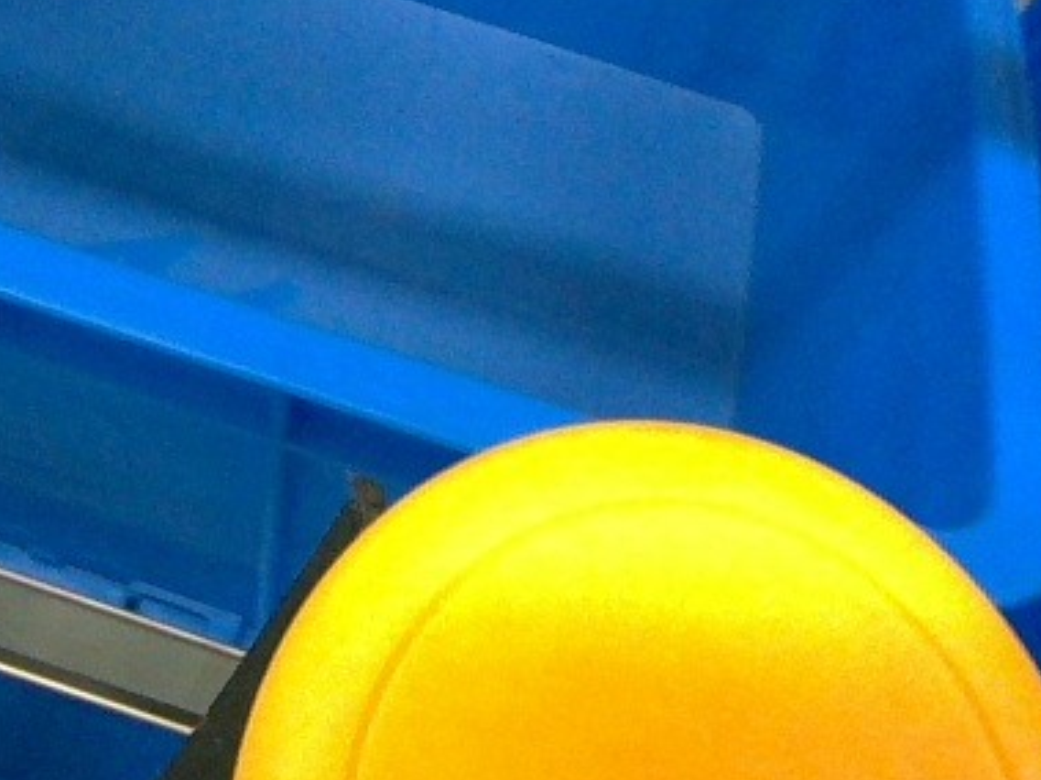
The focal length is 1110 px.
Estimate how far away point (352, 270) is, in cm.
42.1
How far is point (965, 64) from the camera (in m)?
0.313
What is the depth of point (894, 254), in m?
0.313
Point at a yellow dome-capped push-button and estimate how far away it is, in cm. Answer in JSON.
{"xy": [638, 674], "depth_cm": 6.6}
